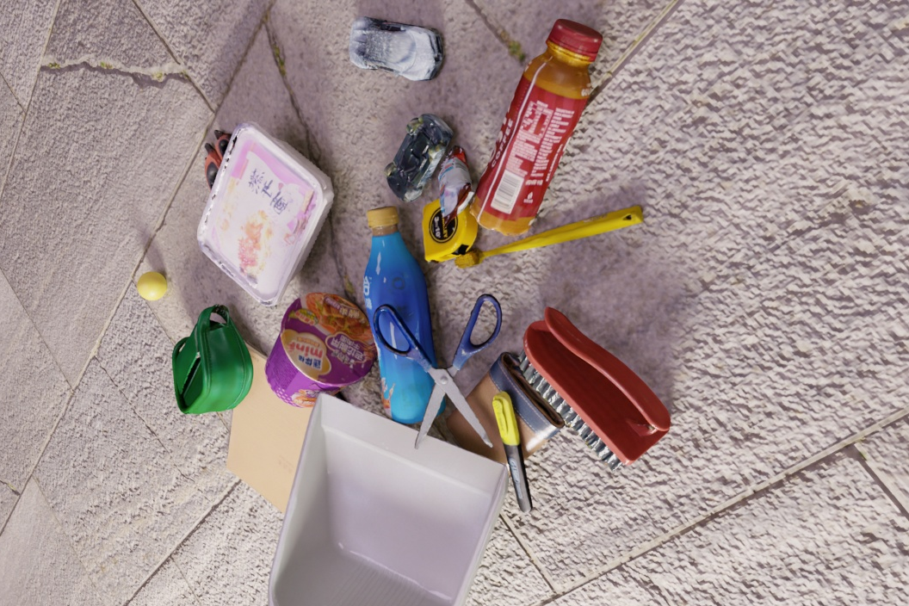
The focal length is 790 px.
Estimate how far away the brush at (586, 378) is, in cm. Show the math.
Edge pixels: (528, 325), (650, 447)
Real size parallel to the image plane ~ 14.8 cm
Apparent size = sqrt((650 - 528)**2 + (447 - 325)**2) = 173 px
Distance = focal length * real size / apparent size = 790 * 14.8 / 173 = 67.6 cm
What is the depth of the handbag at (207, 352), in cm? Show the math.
Edge pixels: (212, 305), (212, 412)
Real size parallel to the image plane ~ 13.9 cm
Apparent size = 412 - 305 = 107 px
Distance = focal length * real size / apparent size = 790 * 13.9 / 107 = 102.6 cm
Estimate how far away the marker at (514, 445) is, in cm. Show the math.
Edge pixels: (499, 392), (530, 511)
Real size parallel to the image plane ~ 11.6 cm
Apparent size = sqrt((530 - 499)**2 + (511 - 392)**2) = 123 px
Distance = focal length * real size / apparent size = 790 * 11.6 / 123 = 74.5 cm
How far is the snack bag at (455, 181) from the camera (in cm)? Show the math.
Edge pixels: (458, 146), (445, 226)
Real size parallel to the image plane ~ 7.3 cm
Apparent size = sqrt((458 - 445)**2 + (226 - 146)**2) = 81 px
Distance = focal length * real size / apparent size = 790 * 7.3 / 81 = 71.2 cm
